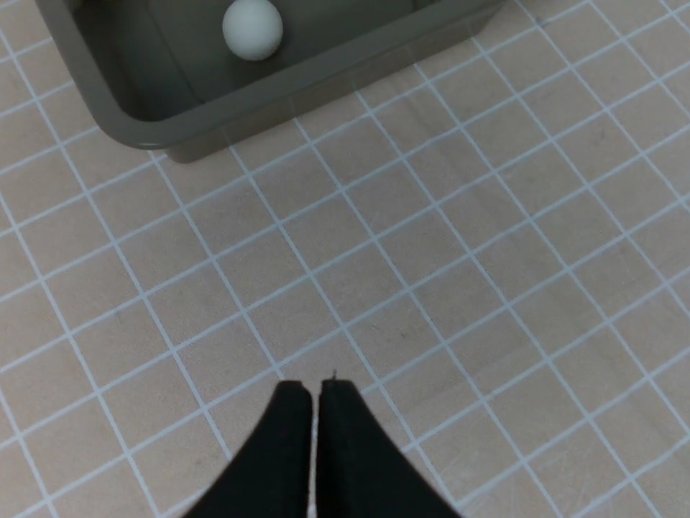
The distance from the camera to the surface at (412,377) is 0.394 metres.
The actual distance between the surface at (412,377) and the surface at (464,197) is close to 0.126 metres.
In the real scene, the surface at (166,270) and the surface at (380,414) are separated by 0.157 metres, point to point.
